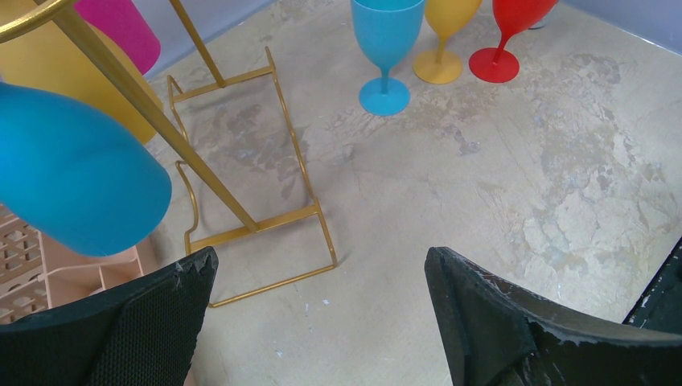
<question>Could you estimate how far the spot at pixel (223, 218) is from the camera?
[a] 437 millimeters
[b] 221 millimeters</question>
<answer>[a] 437 millimeters</answer>
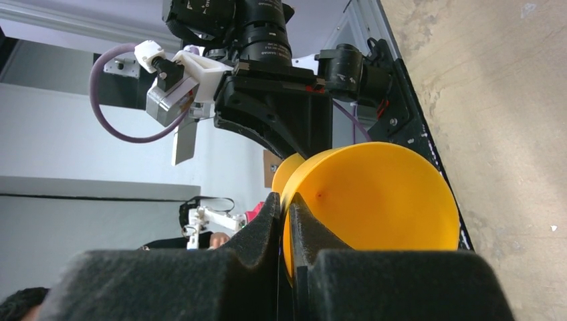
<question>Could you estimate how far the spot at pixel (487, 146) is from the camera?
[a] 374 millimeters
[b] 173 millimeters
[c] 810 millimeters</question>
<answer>[a] 374 millimeters</answer>
